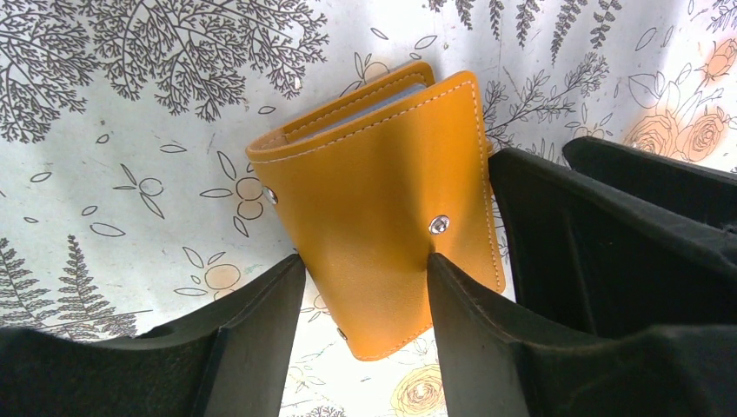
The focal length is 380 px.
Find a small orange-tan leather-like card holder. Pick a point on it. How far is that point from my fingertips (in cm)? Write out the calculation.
Where the fingertips would meet: pixel (364, 259), depth ~ 14.9 cm
Small orange-tan leather-like card holder: pixel (372, 171), depth ~ 11.8 cm
Forward = object depth - fingertip depth = 11.8 - 14.9 = -3.1 cm
Right of the fingertips ~ 0.3 cm
Down from the fingertips ~ -3.2 cm
Distance = sqrt(forward**2 + right**2 + down**2) = sqrt((-3.1)**2 + 0.3**2 + (-3.2)**2) = 4.5 cm
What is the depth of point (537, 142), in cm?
16.7
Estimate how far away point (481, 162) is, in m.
0.136
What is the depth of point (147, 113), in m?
0.115
